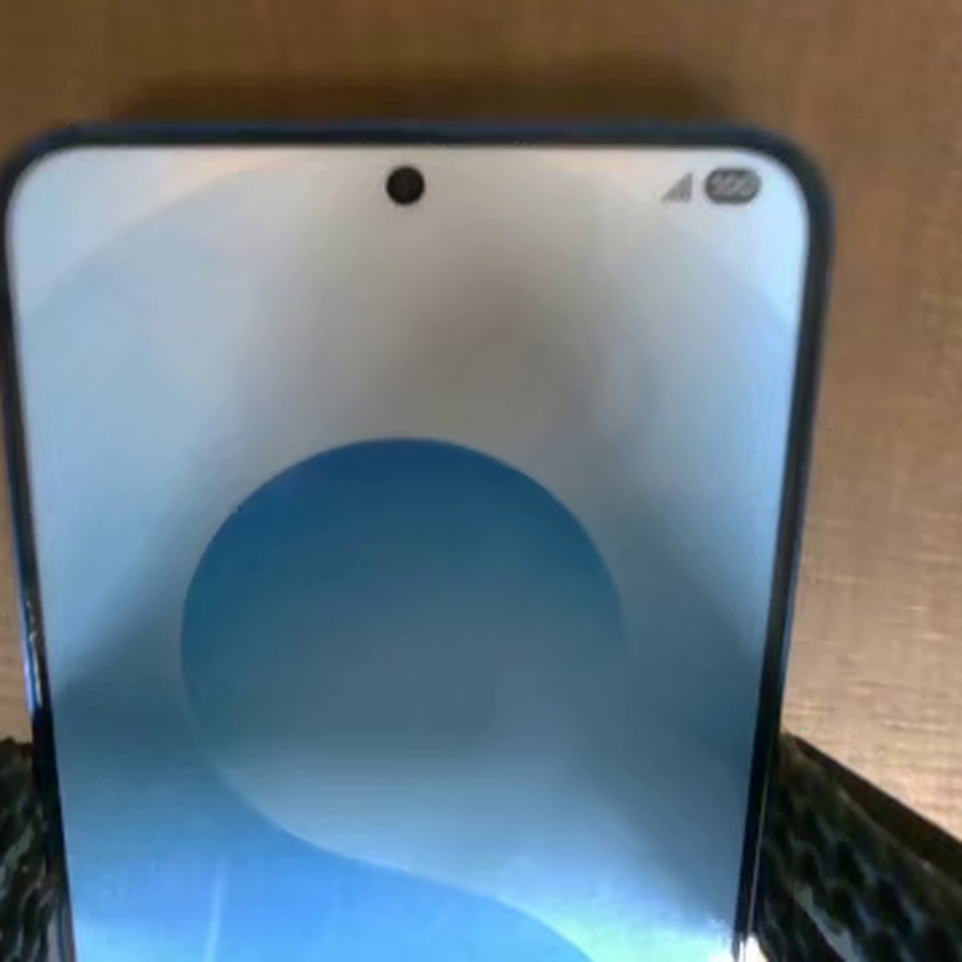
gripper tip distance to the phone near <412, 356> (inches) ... 2.0
